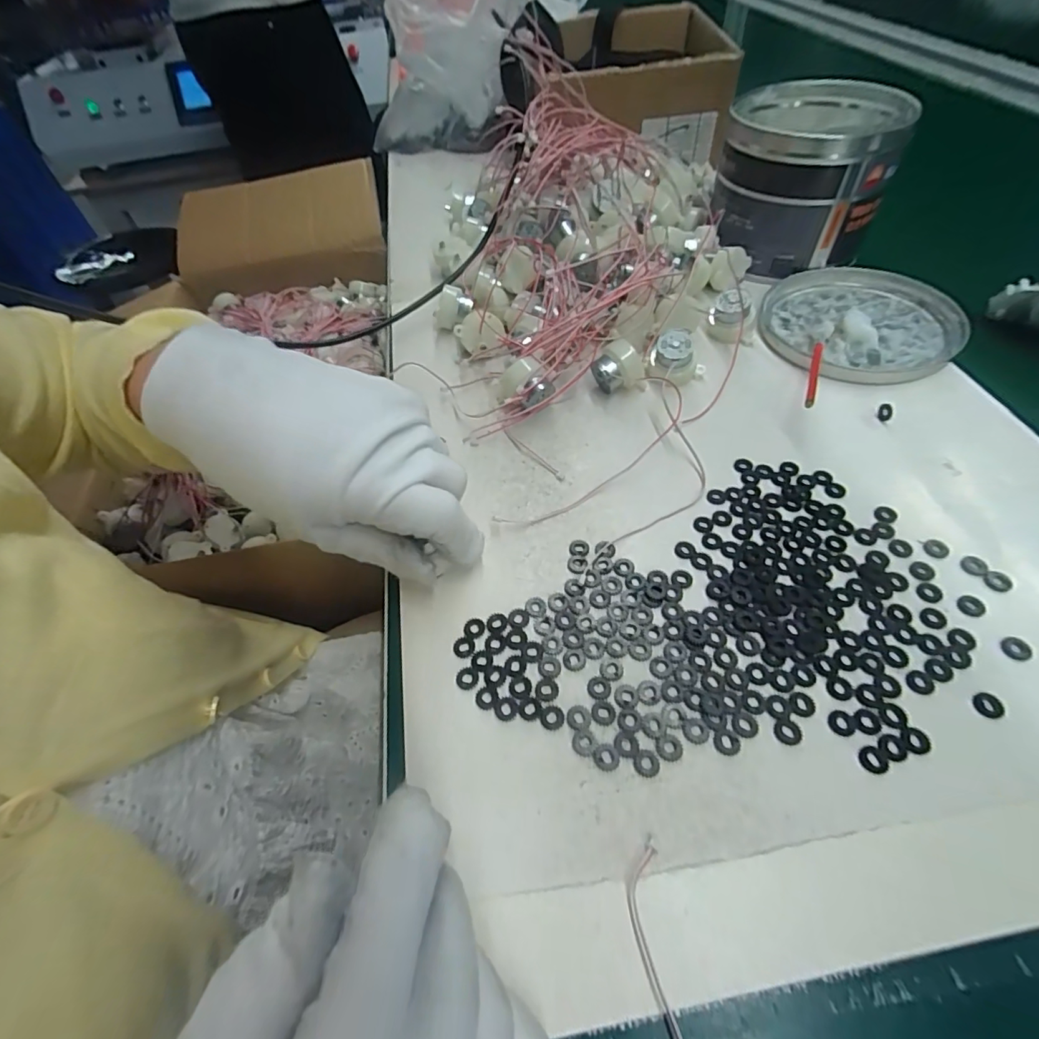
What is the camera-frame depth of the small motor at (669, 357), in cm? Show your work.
Edges: (675, 328), (675, 385)
True size parallel to the image plane ~ 3.9 cm
Size in pixels = 385 - 328 = 57 px
Focal length ~ 500 px
Distance from the camera = focal length * true size / size in pixels = 500 * 3.9 / 57 = 34.2 cm
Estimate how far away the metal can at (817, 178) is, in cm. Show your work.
Edges: (717, 166), (899, 165)
True size parallel to the image plane ~ 15.0 cm
Size in pixels = sqrt((899 - 717)**2 + (166 - 165)**2) = 182 px
Distance from the camera = focal length * true size / size in pixels = 500 * 15.0 / 182 = 41.2 cm
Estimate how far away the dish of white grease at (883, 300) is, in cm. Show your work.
Edges: (757, 325), (970, 325)
True size parallel to the image plane ~ 15.8 cm
Size in pixels = 970 - 757 = 213 px
Distance from the camera = focal length * true size / size in pixels = 500 * 15.8 / 213 = 37.1 cm
